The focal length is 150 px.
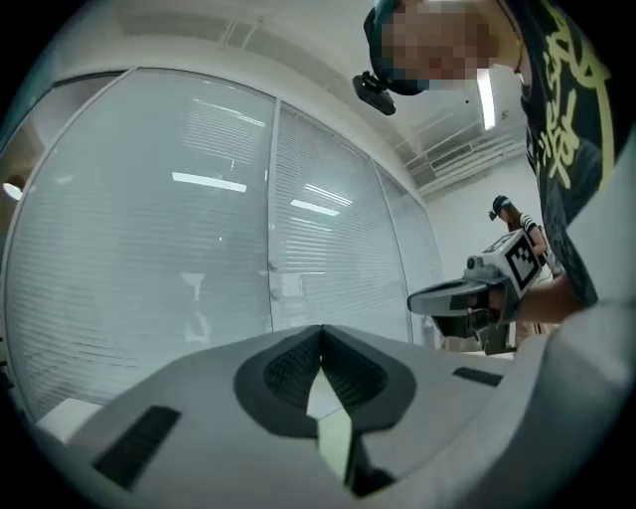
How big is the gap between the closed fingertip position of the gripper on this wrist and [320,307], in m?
0.44

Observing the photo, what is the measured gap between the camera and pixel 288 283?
467 millimetres

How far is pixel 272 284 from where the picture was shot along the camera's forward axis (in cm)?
43.4

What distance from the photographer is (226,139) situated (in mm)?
434

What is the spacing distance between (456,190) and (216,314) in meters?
3.13

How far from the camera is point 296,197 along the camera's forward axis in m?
0.58

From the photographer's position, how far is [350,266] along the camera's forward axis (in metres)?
0.68

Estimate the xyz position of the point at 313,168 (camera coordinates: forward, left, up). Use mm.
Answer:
(683, 46, 404)

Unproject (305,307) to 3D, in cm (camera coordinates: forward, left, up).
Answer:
(48.1, 5.8, -19.4)

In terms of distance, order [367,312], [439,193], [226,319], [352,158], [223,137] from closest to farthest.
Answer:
[226,319] < [223,137] < [367,312] < [352,158] < [439,193]

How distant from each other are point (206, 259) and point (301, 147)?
66.6 cm

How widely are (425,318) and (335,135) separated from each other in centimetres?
162.5

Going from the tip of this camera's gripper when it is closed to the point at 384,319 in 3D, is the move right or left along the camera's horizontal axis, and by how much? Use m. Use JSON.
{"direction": "right", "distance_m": 0.327}

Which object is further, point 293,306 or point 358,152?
point 358,152

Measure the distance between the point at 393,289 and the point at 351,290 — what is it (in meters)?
0.38

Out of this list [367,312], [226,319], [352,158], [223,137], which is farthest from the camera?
[352,158]

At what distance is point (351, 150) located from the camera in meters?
0.96

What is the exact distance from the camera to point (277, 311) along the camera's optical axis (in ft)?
1.39

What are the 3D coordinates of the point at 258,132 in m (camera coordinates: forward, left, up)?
(0.532, 0.284, 0.522)

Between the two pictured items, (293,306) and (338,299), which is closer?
(293,306)

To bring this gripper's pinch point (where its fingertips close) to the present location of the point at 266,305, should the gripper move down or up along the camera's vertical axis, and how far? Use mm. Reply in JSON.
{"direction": "down", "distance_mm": 111}

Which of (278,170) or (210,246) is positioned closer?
(210,246)

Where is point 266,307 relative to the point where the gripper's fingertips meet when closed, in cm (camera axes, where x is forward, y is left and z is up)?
(29.8, 17.3, -11.7)

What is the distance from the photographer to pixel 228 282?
0.36 metres

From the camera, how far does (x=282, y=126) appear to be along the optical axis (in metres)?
0.61

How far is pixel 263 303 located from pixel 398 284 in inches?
33.48

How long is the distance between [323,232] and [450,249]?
2388 millimetres
